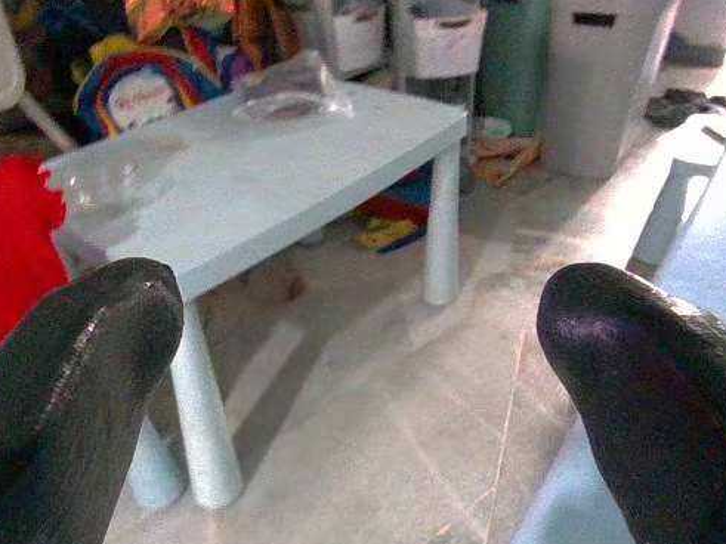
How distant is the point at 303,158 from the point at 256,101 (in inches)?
9.01

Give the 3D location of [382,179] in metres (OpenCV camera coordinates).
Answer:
(0.030, -0.146, 0.954)

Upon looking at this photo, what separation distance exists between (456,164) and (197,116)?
1.676 feet

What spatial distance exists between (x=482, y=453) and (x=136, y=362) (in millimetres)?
1011

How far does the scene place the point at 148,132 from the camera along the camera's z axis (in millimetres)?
1099

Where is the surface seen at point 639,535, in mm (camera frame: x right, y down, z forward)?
(37, 36, 84)

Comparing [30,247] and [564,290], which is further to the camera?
[30,247]

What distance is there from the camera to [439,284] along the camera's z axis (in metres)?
1.284

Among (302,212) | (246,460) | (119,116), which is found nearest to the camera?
(302,212)

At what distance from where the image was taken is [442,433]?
105.7 cm

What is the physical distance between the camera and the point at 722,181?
0.341m

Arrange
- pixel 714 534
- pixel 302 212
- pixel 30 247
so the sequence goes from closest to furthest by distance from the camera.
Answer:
pixel 714 534
pixel 30 247
pixel 302 212

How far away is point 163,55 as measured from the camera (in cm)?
129.2

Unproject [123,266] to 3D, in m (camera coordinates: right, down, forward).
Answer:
(-0.037, -0.001, 0.092)

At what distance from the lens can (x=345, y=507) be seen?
948mm

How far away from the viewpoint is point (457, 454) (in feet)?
3.357

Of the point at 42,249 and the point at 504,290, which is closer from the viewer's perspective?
the point at 42,249

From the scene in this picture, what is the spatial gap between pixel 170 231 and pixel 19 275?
197 mm

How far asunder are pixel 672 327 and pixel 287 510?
3.134ft

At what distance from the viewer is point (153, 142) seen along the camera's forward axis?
105.3 centimetres

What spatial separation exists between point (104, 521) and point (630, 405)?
0.235ft

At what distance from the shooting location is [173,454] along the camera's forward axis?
0.997m

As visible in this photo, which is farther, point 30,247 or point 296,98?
point 296,98
